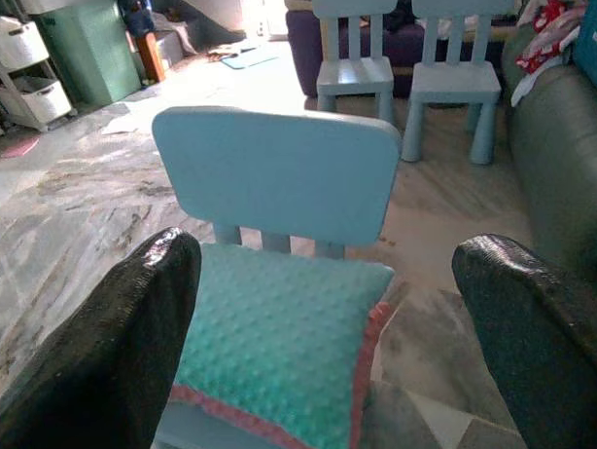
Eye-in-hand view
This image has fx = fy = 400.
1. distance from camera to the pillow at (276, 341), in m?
Approximately 0.478 m.
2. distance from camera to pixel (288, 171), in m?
Approximately 0.549 m.
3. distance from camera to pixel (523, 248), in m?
Approximately 0.087 m.
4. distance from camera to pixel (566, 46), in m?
Approximately 1.055 m.
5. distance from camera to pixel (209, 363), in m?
Approximately 0.478 m.
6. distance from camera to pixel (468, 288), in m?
Approximately 0.096 m.
